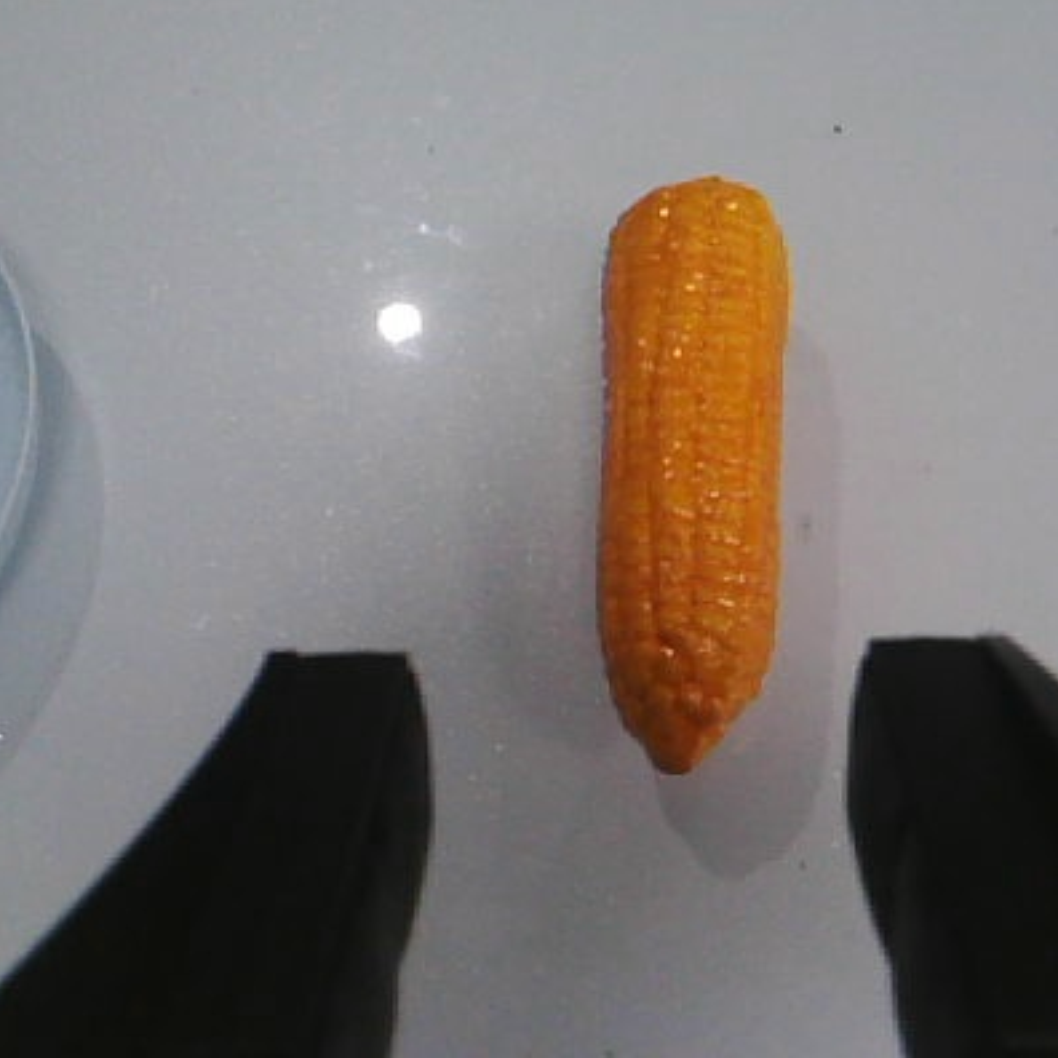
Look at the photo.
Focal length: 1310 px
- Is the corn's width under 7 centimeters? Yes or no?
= Yes
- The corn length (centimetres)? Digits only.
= 12.6
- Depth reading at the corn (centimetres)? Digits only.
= 28.2
